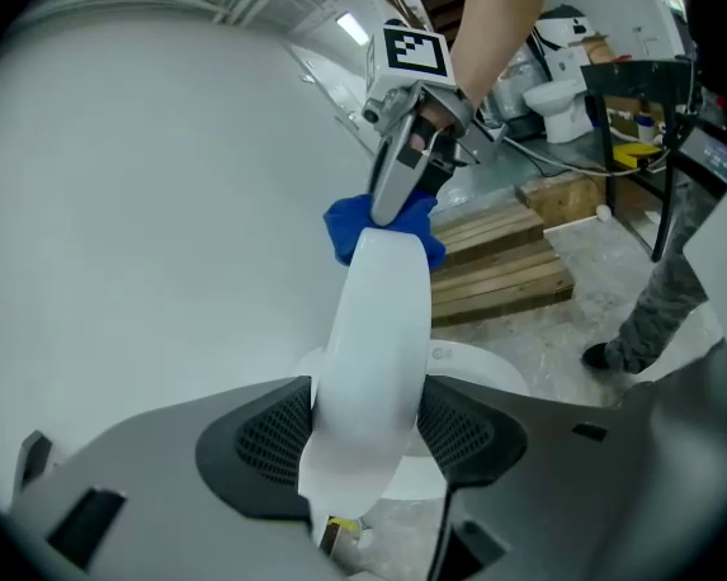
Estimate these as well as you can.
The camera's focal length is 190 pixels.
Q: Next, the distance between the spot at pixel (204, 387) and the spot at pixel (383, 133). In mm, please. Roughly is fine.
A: 608 mm.
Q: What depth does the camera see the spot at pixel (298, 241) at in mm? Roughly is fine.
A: 804 mm.
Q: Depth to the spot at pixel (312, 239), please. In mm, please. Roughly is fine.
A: 871 mm.
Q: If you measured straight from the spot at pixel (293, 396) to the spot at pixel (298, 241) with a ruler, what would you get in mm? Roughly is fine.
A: 814 mm.
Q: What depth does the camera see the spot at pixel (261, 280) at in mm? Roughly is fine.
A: 636 mm.
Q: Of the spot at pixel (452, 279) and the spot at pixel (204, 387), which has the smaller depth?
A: The spot at pixel (204, 387).
